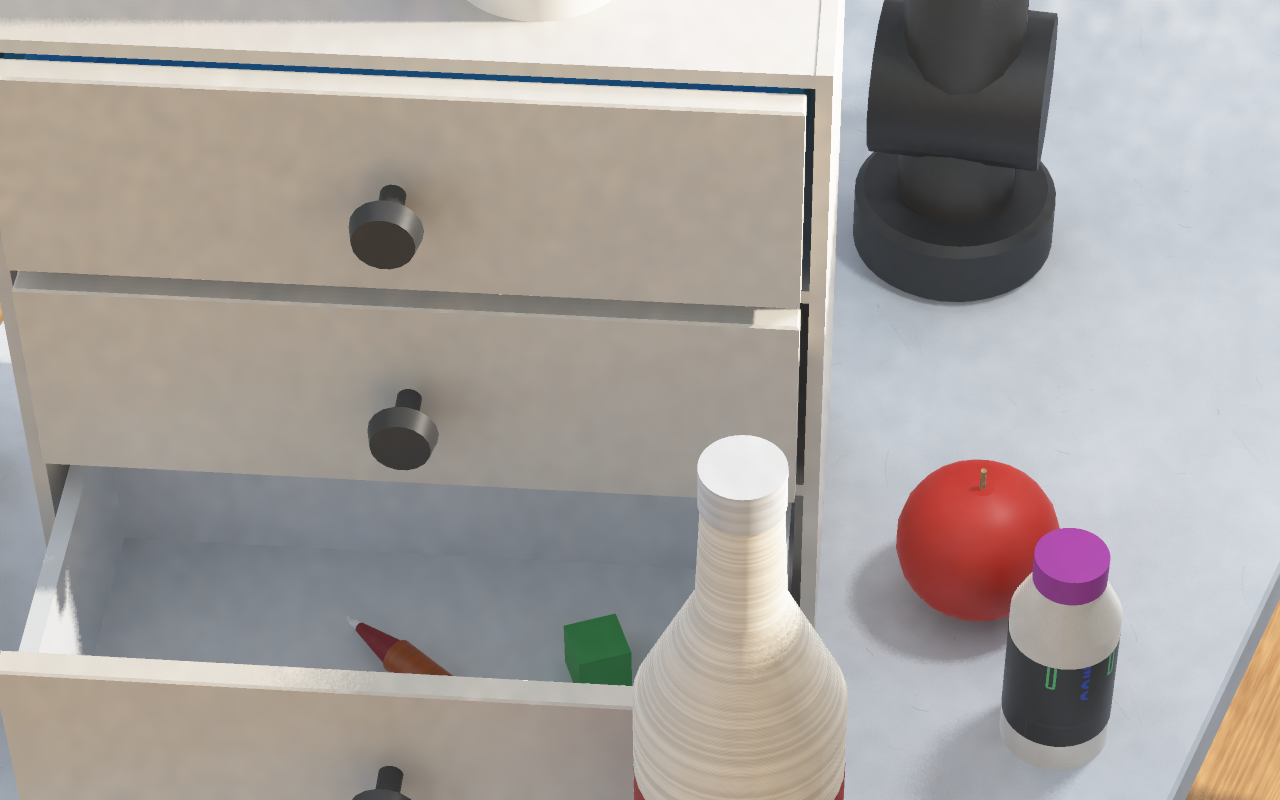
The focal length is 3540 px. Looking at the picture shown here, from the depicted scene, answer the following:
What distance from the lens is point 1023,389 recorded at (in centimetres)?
161.9

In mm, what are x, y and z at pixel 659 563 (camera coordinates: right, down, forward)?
(8, 71, 1530)

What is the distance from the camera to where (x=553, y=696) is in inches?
53.34

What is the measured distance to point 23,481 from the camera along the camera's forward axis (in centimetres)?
158.5

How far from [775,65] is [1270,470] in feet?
1.349

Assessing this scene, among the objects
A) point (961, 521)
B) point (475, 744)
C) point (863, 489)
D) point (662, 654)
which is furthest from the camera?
point (863, 489)

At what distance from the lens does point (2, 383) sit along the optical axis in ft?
5.347

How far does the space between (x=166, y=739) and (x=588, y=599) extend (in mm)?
215

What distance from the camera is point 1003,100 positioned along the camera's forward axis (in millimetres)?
1587

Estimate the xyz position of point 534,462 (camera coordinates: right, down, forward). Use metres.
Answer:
(-0.042, 0.025, 1.408)

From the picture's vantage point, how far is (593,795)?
1389mm

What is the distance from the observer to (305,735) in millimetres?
1378

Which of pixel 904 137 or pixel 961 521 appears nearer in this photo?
pixel 961 521

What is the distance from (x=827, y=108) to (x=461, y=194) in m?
0.140

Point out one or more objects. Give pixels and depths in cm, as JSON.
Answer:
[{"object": "bottle", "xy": [1061, 654], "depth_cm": 141.0}]

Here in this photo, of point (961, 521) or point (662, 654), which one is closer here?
point (662, 654)

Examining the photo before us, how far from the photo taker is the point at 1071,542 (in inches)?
55.36

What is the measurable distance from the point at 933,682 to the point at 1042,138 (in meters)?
0.282
